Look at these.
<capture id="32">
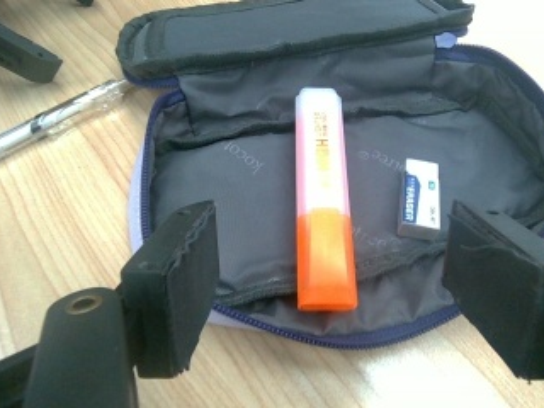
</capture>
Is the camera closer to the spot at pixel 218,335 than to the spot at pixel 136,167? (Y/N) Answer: Y
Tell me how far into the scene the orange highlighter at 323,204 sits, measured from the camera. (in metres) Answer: ~0.165 meters
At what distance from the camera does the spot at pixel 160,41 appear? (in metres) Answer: ~0.224 meters
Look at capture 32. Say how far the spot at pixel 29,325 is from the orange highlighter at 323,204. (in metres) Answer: ~0.137 meters
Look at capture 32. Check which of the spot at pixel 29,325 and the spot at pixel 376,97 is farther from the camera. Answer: the spot at pixel 376,97
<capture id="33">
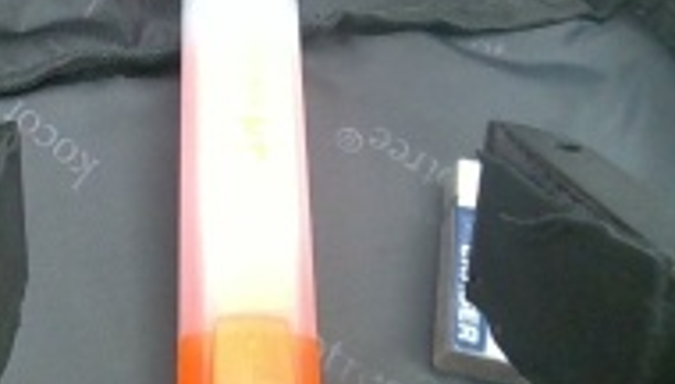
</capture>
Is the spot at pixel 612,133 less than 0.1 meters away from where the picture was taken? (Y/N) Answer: N
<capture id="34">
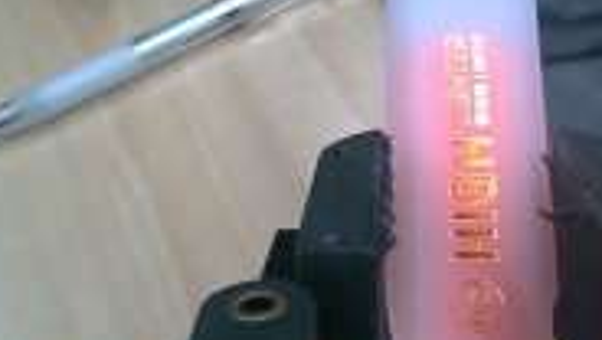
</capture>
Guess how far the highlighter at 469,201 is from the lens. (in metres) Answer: ~0.099 meters
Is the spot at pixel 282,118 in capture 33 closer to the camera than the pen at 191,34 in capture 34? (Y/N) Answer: Y
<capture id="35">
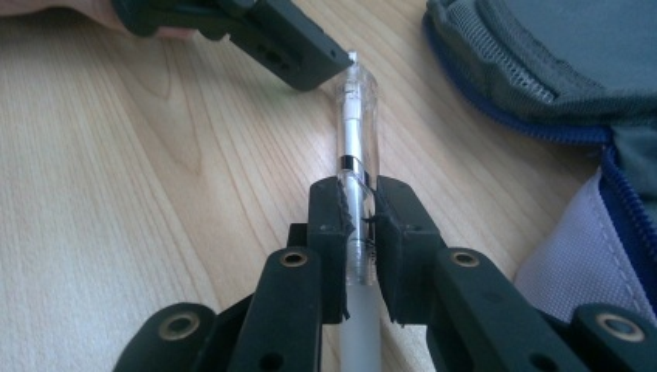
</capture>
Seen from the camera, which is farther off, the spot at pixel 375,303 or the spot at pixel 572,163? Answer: the spot at pixel 572,163
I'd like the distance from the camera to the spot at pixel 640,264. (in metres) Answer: ~0.077 meters
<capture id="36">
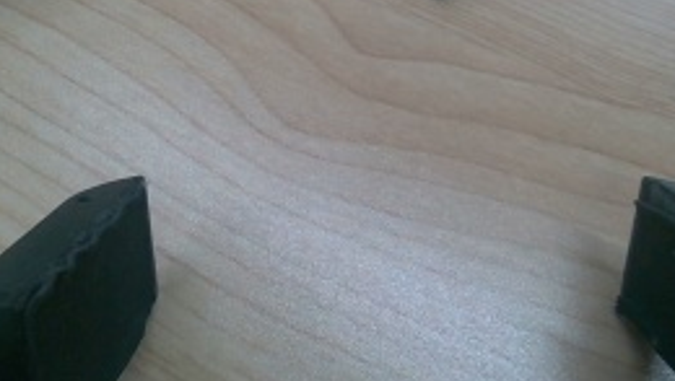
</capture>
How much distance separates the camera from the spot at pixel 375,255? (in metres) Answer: ~0.103 meters
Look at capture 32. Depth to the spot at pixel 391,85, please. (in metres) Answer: ~0.223 meters
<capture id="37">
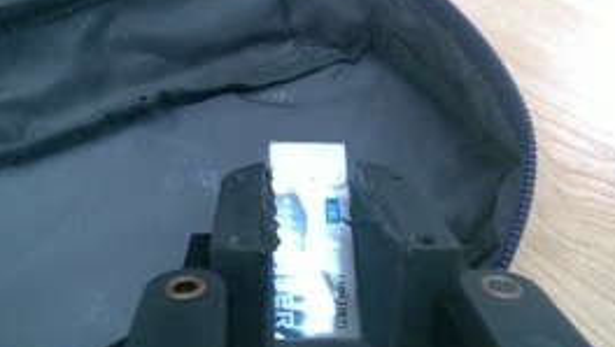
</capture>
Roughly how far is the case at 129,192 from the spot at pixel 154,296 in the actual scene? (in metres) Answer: ~0.091 meters
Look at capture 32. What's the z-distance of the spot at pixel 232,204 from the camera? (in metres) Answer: ~0.187 meters
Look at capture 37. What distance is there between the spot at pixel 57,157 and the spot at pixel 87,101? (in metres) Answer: ~0.023 meters
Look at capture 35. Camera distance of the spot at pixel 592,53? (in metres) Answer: ~0.112 meters
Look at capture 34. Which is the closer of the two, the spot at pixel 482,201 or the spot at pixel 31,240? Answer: the spot at pixel 482,201
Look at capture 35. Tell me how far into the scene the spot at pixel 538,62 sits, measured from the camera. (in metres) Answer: ~0.108 meters
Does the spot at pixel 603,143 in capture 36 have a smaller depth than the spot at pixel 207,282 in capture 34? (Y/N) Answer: Y
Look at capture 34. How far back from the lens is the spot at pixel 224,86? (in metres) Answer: ~0.229 meters
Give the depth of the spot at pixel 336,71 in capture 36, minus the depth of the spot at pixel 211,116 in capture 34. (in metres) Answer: -0.102 meters
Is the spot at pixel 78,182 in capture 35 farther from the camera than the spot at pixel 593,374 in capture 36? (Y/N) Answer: Y
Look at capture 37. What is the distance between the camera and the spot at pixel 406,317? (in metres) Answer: ~0.079 meters
